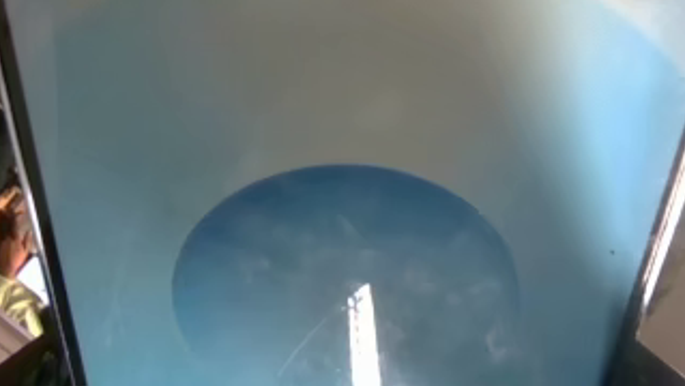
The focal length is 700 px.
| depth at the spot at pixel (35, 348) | 0.087 meters |
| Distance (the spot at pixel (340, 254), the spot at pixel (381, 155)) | 0.014 meters |
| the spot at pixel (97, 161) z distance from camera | 0.075 meters |
